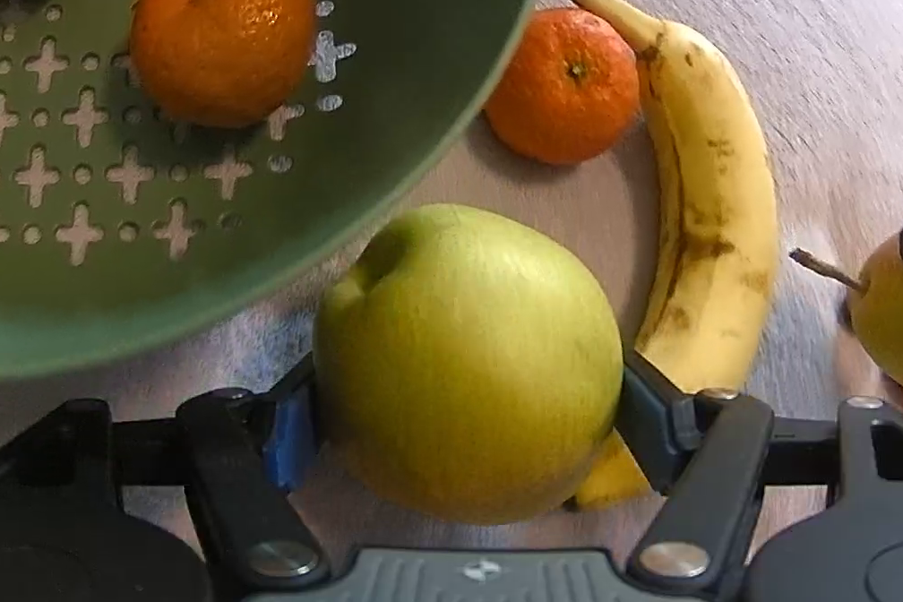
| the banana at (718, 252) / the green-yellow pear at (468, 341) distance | 10.3 cm |
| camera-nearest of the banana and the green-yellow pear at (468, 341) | the green-yellow pear |
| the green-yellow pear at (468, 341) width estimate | 6.0 cm |
